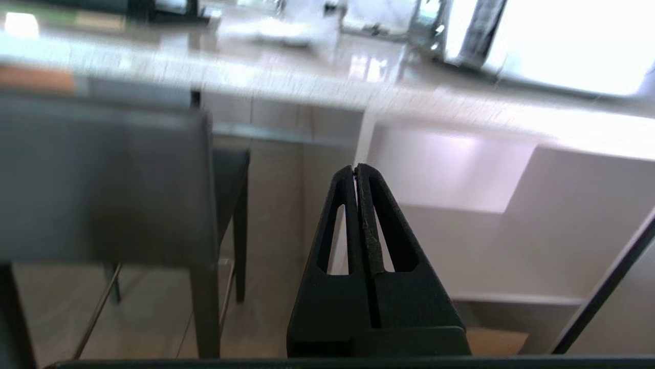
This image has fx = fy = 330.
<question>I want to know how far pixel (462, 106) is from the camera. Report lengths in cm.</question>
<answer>45.6</answer>
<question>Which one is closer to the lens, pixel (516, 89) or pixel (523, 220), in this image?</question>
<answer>pixel (516, 89)</answer>
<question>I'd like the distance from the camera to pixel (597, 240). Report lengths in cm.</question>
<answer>69.4</answer>
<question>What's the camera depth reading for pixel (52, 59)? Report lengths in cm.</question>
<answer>39.5</answer>
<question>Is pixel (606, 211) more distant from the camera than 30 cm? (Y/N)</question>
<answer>Y</answer>
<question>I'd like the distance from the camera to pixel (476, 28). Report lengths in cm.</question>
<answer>60.1</answer>
